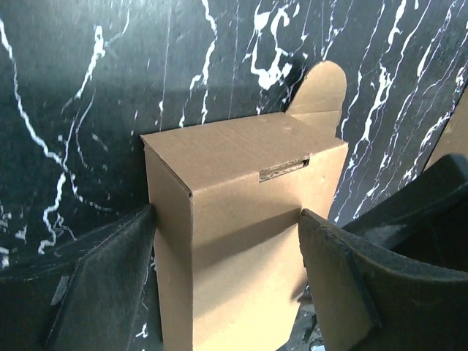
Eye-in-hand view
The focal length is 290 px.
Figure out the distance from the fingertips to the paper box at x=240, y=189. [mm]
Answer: 39
